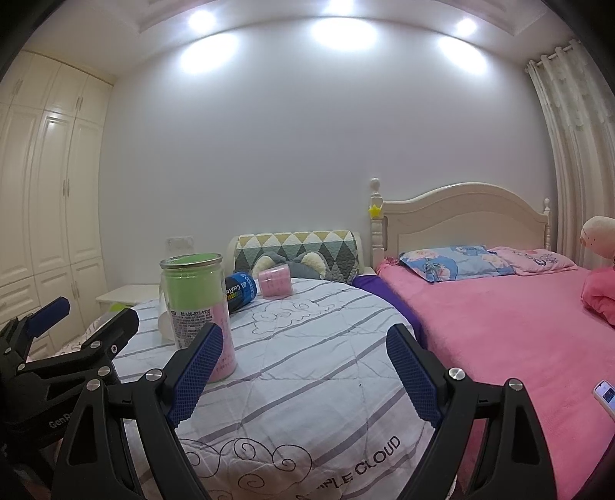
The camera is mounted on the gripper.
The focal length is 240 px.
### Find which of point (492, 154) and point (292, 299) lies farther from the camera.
point (492, 154)

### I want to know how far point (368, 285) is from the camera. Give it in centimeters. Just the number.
100.9

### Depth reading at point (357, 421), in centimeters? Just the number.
16.1

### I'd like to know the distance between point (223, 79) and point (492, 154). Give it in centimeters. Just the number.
200.8

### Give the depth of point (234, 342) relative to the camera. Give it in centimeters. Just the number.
30.8

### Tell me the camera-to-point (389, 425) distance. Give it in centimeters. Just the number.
15.6

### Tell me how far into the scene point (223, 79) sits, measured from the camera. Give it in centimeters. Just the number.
122.6

